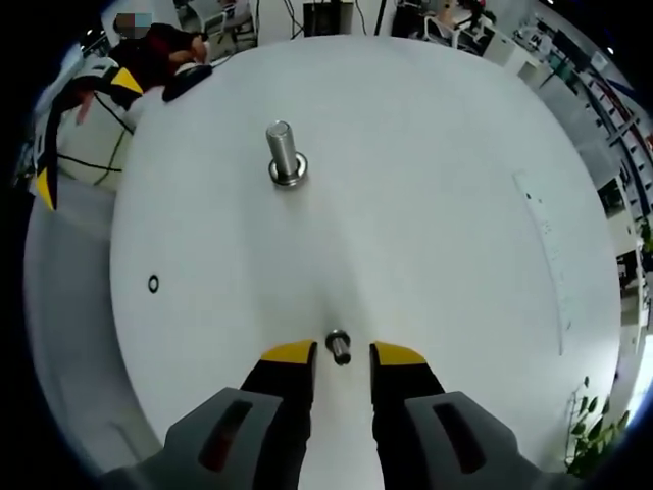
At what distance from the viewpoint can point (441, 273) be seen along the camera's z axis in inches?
7.23

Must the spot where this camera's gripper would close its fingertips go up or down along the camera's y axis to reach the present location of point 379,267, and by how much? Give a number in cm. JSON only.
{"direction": "up", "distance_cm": 4.7}

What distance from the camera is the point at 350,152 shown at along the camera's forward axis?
211 millimetres

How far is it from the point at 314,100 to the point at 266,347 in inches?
11.24

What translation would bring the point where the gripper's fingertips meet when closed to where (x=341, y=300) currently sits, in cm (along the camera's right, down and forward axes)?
(0.2, -2.1, 4.9)

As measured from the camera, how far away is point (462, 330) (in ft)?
0.561

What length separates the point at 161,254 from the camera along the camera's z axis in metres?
0.176

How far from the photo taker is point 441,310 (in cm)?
17.5

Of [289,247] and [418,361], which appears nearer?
[418,361]

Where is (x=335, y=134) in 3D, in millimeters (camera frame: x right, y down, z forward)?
(1, -129, 217)

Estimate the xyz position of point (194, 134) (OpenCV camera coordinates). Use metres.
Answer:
(-0.188, -0.156, 0.216)

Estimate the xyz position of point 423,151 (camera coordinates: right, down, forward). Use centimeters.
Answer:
(10.4, -11.4, 21.8)

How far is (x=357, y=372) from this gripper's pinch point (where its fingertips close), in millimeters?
55

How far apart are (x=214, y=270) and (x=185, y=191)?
0.103 m

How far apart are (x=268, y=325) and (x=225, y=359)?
0.180ft

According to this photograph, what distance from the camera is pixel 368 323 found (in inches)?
6.73

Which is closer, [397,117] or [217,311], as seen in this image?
[217,311]

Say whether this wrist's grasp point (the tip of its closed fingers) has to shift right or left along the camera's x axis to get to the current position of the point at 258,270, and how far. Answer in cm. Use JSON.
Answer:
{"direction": "left", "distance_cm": 6.9}

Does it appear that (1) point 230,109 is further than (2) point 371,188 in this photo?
Yes

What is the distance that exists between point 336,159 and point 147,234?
0.231 m

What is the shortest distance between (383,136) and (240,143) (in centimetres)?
16.4

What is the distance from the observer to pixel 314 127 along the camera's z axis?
219 mm

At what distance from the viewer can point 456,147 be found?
0.224m

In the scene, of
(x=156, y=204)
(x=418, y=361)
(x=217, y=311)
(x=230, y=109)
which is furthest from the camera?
(x=230, y=109)

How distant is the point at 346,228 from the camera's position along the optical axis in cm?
19.0

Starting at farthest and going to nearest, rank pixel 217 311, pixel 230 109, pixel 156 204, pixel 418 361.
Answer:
1. pixel 230 109
2. pixel 156 204
3. pixel 217 311
4. pixel 418 361

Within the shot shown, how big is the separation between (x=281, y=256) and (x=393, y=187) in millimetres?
125
